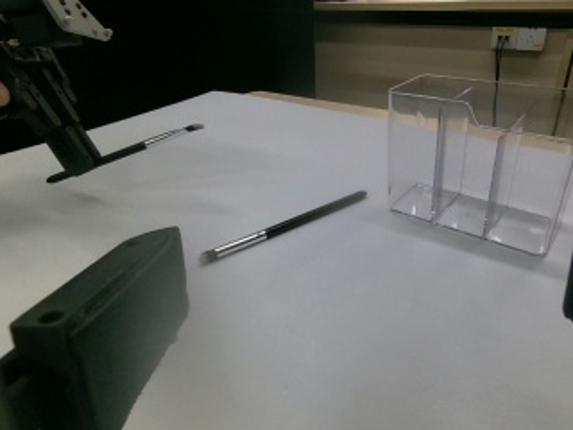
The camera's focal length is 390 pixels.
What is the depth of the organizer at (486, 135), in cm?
25.9
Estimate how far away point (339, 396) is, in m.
0.190
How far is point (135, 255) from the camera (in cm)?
7.4
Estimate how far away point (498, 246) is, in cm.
28.2
